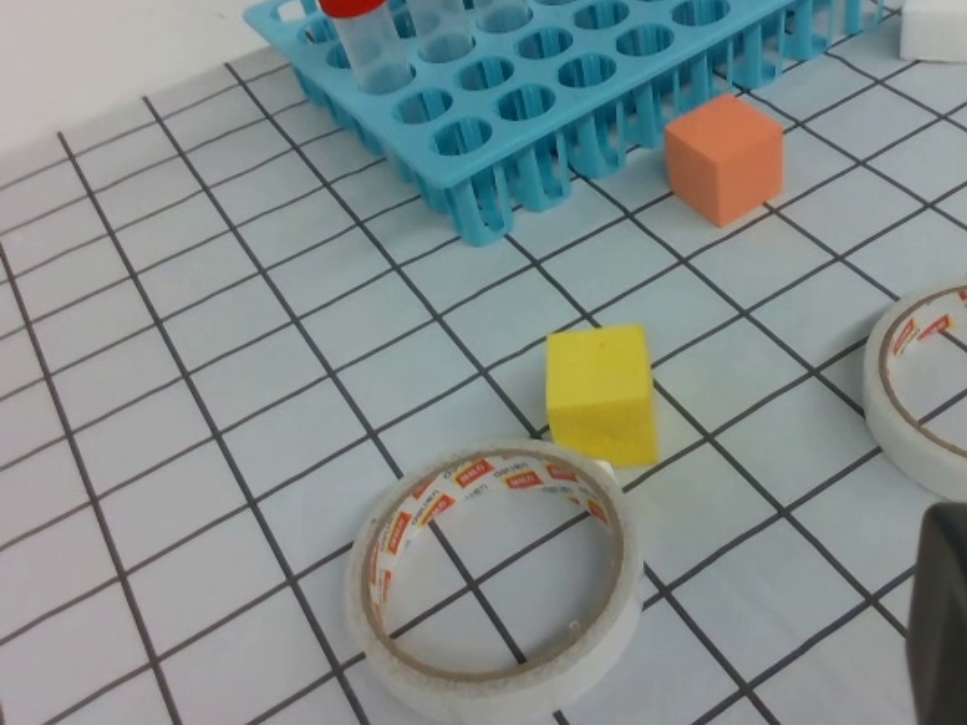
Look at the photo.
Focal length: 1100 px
Query: Ignore everything else; how wide is the orange cube at 723,158 (millimetres)?
Result: 54 mm
Query: Find the true width of the yellow cube at 600,389. (Unit: millimetres)
Result: 36 mm
Query: What's the z-distance of the white cube at 940,18 from the camera (millimetres)?
Result: 517 mm
Query: Which object, the tabletop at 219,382 or the yellow cube at 600,389, has more distance to the camera?
Result: The tabletop
